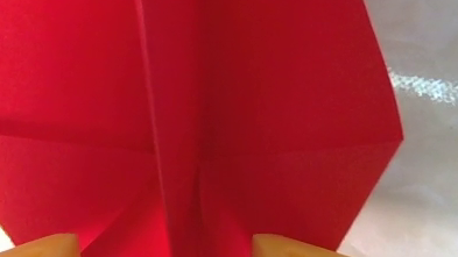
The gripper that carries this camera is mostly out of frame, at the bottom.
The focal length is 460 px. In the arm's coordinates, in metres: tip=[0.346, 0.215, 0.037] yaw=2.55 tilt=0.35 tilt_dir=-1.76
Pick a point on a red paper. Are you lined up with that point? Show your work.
Red paper: pixel (128, 133)
Spot straight below the gripper: (166, 255)
Error right in the picture ≈ -0.007 m
Error up in the picture ≈ 0.025 m
Picture right, in the arm's axes = (cos(yaw), sin(yaw)) = (cos(2.55), sin(2.55)) = (-0.830, 0.558)
Picture up, in the arm's axes = (-sin(yaw), cos(yaw)) = (-0.558, -0.830)
Move = error right · picture right + error up · picture up = -0.007 · (-0.830, 0.558) + 0.025 · (-0.558, -0.830) = (-0.008, -0.025) m
Target = tip + move = (0.346, 0.215) + (-0.008, -0.025) = (0.338, 0.190) m
Distance to move = √((-0.008)² + (-0.025)²) = 0.026 m
Lined up (within 0.02 m)? 0.026 ≥ 0.02, so no
